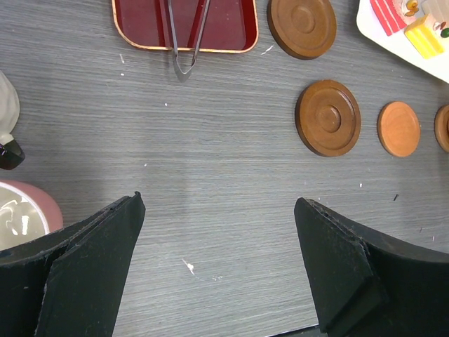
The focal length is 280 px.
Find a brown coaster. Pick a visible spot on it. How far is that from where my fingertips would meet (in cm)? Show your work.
Where the fingertips would meet: pixel (218, 203), depth ≈ 14.9 cm
Brown coaster: pixel (327, 119), depth ≈ 38.9 cm
Ahead = object depth − fingertip depth = 38.9 − 14.9 = 24.0 cm
Right of the fingertips ≈ 14.9 cm
Down from the fingertips ≈ -9.0 cm
Total distance = √(ahead² + right² + down²) = √(24.0² + 14.9² + (-9.0)²) = 29.6 cm
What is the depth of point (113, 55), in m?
0.30
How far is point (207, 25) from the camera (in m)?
0.33
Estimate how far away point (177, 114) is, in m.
0.32
